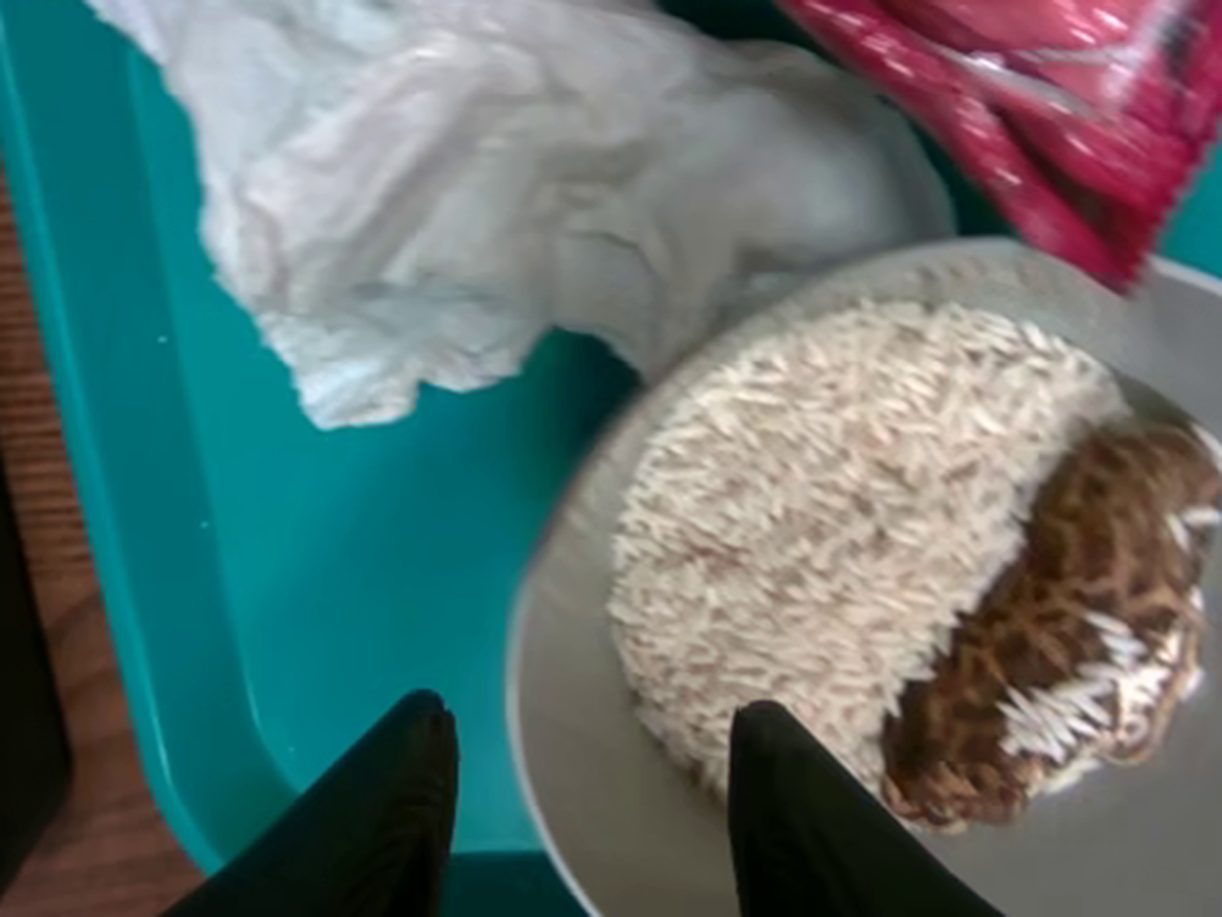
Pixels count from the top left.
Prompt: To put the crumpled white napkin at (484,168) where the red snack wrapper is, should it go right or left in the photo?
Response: right

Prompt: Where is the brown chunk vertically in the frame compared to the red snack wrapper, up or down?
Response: down

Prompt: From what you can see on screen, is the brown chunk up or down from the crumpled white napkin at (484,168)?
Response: down

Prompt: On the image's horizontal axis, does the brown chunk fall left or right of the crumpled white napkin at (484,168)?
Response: right

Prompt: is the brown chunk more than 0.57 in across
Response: Yes

